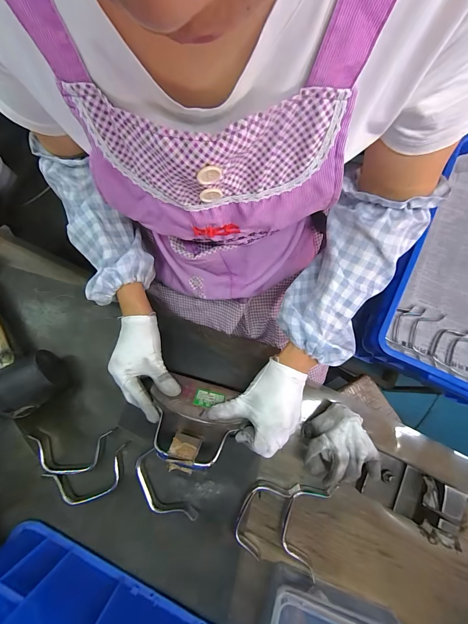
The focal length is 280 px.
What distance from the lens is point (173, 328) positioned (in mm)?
457

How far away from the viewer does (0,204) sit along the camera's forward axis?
4.306 ft

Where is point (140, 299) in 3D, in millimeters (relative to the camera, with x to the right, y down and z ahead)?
(-129, -17, 387)

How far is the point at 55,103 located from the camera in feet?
0.72

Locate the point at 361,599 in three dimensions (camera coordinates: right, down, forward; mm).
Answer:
(171, 386, 375)

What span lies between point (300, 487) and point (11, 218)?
1664 mm

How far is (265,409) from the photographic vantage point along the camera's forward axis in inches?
13.19

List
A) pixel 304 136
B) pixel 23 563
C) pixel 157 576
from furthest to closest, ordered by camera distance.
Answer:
pixel 157 576 > pixel 23 563 > pixel 304 136

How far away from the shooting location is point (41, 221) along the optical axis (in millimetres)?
1479

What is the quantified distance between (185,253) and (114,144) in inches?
6.84

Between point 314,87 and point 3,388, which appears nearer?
point 314,87

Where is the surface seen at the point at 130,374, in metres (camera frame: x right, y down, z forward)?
(-0.135, 0.082, 0.364)

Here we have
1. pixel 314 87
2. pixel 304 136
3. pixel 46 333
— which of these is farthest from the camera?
pixel 46 333

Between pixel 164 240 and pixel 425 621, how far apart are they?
0.62 metres

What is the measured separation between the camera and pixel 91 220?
1.191 feet

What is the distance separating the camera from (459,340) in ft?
2.12

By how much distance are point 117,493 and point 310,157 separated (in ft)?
1.59

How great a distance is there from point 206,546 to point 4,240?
59.5cm

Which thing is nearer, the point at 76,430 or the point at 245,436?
the point at 245,436

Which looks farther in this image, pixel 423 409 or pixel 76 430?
pixel 423 409

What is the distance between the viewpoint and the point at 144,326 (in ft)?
1.22

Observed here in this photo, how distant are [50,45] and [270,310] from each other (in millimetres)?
408

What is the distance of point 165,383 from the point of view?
36.5cm
